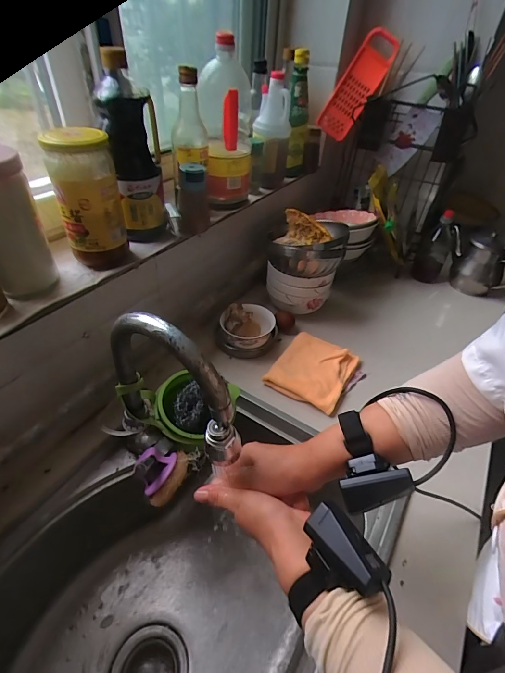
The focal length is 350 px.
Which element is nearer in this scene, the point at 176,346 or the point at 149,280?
the point at 176,346

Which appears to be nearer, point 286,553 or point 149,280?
point 286,553

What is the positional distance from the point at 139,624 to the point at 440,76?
1233mm

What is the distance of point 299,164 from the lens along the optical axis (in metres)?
0.944

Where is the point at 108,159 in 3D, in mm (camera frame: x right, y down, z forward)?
(-192, -236, 471)

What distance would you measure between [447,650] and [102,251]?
65.9 centimetres

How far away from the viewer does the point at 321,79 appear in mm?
894

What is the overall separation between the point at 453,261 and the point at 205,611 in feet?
3.287

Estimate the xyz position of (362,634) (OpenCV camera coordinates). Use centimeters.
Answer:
(7.7, 20.8, 24.6)

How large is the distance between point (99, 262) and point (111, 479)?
1.066 ft

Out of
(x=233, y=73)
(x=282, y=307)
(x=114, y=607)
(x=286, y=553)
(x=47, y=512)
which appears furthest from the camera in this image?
(x=282, y=307)

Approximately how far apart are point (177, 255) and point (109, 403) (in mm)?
281

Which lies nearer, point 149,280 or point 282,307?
point 149,280

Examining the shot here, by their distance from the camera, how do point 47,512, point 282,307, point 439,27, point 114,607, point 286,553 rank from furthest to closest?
point 439,27 > point 282,307 > point 114,607 > point 47,512 > point 286,553

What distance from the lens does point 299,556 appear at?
0.307 m

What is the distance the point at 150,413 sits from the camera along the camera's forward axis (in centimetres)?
52.6

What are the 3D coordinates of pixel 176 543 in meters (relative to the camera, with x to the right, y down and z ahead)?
(-0.136, 0.371, 0.629)

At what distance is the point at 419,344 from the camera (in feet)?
3.598

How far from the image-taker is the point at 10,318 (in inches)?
17.32

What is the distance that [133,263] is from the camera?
1.823 feet

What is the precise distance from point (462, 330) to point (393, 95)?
660 millimetres

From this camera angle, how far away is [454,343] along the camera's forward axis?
1.062m

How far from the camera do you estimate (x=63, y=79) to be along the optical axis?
0.582m
